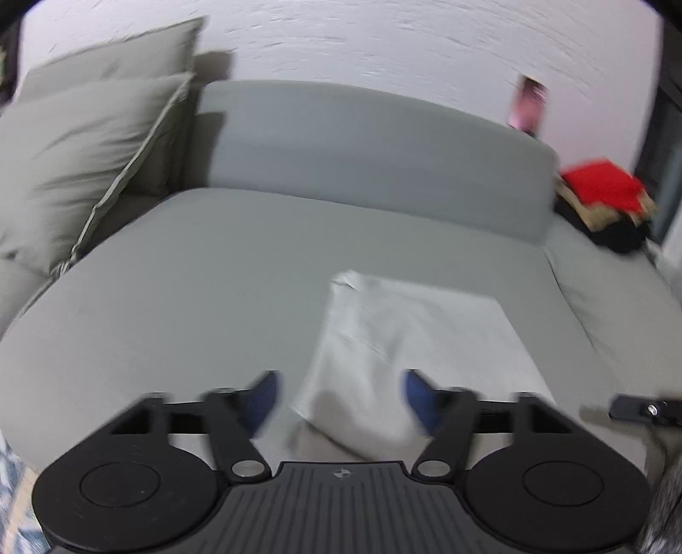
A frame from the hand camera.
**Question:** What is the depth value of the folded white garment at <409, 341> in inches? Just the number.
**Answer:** 12.6

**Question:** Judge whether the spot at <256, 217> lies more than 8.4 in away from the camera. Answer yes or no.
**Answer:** yes

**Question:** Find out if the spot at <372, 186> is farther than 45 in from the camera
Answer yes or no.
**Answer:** no

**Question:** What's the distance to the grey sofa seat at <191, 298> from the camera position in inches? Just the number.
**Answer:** 13.2

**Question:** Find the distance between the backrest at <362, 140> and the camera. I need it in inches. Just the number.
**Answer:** 23.5

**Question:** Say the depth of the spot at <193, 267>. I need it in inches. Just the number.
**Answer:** 15.1

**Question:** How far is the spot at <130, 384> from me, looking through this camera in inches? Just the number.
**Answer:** 9.2

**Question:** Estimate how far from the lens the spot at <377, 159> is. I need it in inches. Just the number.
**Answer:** 23.8

